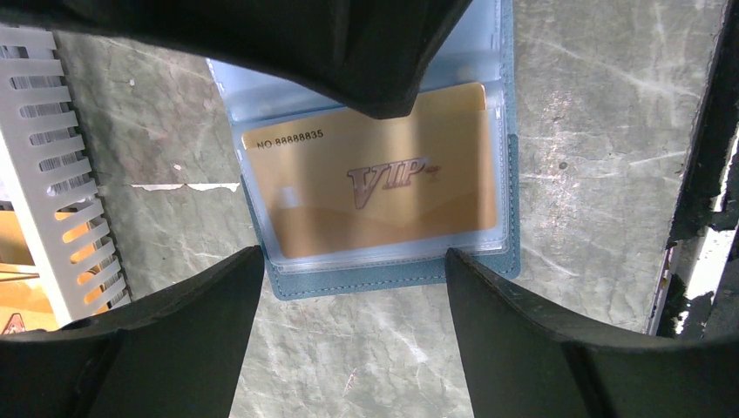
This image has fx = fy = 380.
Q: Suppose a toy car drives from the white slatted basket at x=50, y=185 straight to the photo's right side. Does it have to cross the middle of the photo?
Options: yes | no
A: yes
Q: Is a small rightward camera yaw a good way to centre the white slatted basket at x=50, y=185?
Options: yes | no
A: no
